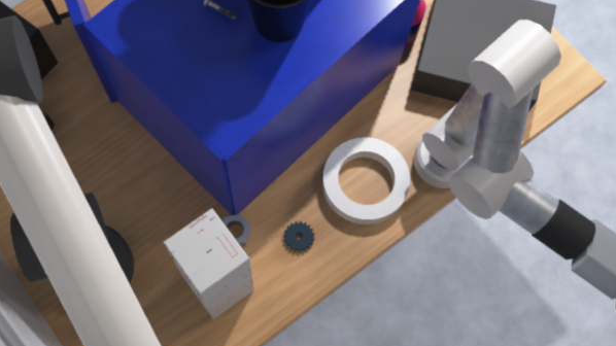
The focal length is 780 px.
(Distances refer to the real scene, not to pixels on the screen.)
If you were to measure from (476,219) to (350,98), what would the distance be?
743mm

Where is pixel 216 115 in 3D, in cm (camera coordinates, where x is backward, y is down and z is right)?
(-85.3, -6.3, -10.0)

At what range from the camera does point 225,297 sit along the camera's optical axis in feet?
3.040

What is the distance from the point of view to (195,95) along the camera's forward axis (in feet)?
2.821

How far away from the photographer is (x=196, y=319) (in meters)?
1.000

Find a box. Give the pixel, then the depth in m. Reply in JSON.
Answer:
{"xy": [211, 263], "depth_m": 0.835}

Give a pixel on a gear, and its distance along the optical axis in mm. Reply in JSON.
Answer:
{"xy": [299, 242], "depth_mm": 1031}

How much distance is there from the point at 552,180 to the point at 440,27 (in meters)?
0.776

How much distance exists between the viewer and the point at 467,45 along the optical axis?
1073 mm

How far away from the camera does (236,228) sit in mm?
1042

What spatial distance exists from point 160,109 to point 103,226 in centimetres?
15.0

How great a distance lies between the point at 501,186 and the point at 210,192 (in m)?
0.394

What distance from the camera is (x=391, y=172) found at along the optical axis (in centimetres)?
106.4

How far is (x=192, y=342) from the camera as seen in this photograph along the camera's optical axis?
99.1cm

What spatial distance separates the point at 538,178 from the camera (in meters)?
1.738

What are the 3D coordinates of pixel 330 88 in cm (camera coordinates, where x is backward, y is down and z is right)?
(-94.1, -10.2, 2.6)
